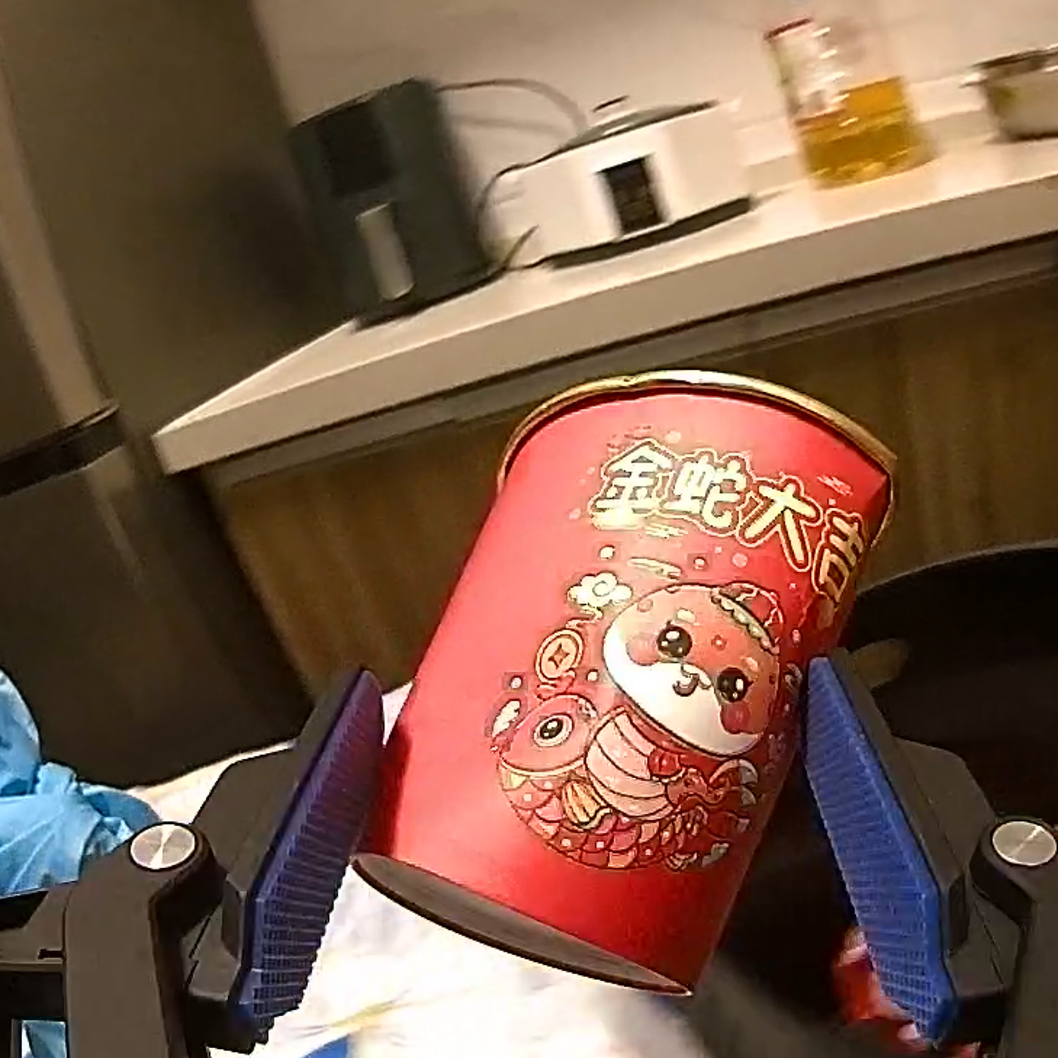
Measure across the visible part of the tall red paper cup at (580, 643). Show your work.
Actual size: about 5.3 cm
Endpoints: (452, 593), (797, 729)
Size in the image = sqrt((797 - 452)^2 + (729 - 593)^2) = 371 px
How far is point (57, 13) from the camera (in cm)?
80.2
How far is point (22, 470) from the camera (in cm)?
80.8
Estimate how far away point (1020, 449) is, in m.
0.747
